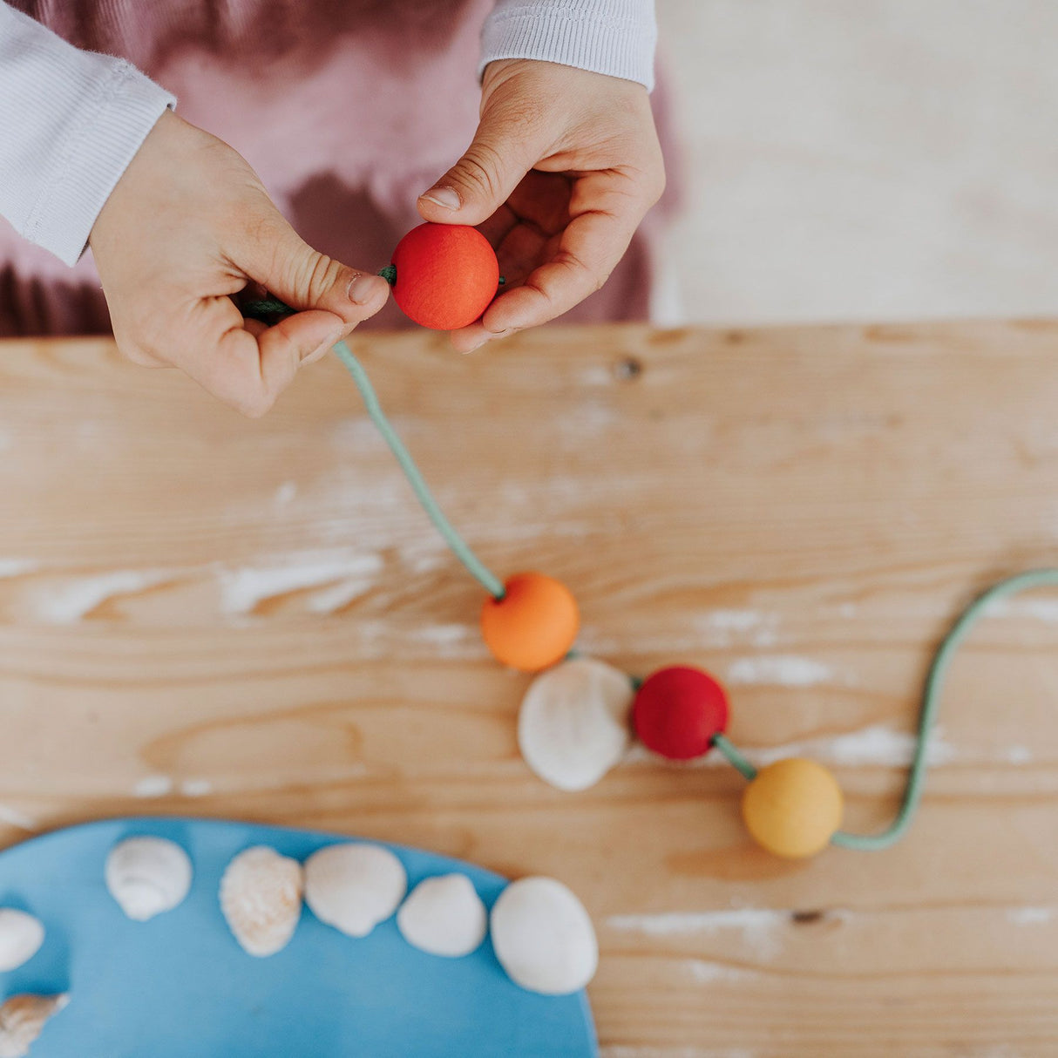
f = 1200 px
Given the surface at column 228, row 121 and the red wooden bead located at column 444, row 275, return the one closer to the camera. The red wooden bead located at column 444, row 275
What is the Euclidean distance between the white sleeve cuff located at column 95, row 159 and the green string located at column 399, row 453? 113 millimeters
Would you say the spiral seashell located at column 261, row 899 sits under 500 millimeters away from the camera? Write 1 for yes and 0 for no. 1
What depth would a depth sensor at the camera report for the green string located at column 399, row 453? 352 millimeters
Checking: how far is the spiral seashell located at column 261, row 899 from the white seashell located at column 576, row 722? 111 millimeters
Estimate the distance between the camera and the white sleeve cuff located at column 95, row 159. 315 millimeters
